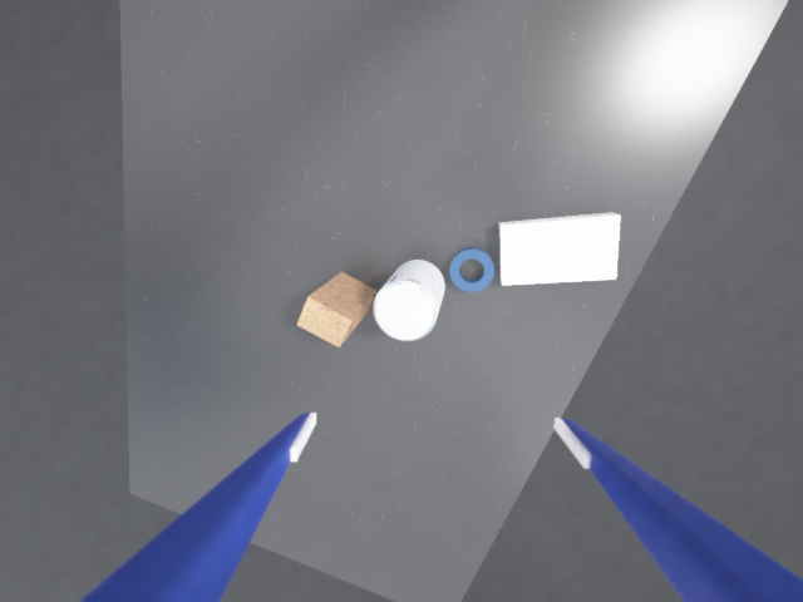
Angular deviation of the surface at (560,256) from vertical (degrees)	90
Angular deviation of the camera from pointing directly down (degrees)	23
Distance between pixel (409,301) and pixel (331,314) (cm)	9
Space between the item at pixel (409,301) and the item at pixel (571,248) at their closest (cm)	7
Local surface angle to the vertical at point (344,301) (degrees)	0
